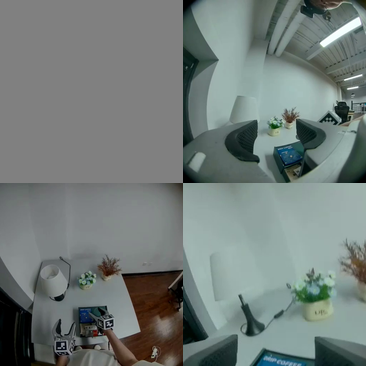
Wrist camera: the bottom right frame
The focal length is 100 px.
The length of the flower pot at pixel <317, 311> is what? 11.3 cm
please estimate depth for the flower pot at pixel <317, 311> 36.7 cm
